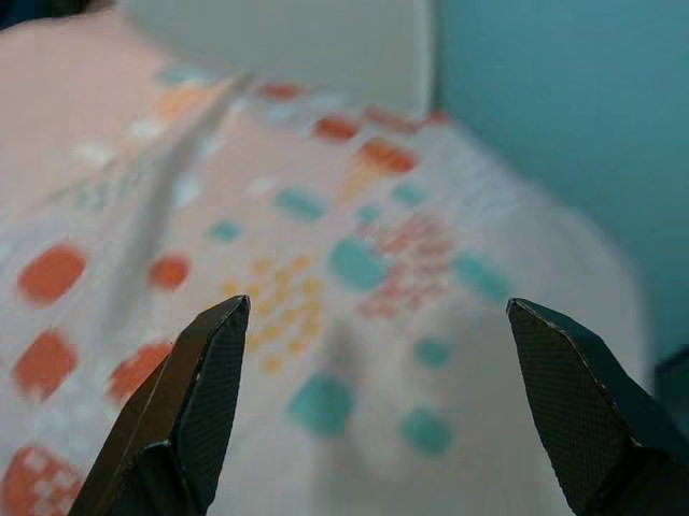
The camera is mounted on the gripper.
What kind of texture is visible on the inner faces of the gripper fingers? A fine grid-like texture
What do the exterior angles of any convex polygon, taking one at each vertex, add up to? They always add up to 360 degrees.
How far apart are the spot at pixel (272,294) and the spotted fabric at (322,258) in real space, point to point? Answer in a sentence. It comes to 0.034 meters.
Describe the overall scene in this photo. A blurry, pale cloth with colorful spots and blotches fills most of the view, with a teal surface behind it on the right and a pale panel at the top. Two dark gripper fingers reach in from the lower left and lower right. Nothing is held between them.
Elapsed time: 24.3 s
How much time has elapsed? 24.3 seconds
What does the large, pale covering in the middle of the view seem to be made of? It seems to be made of soft woven fabric.
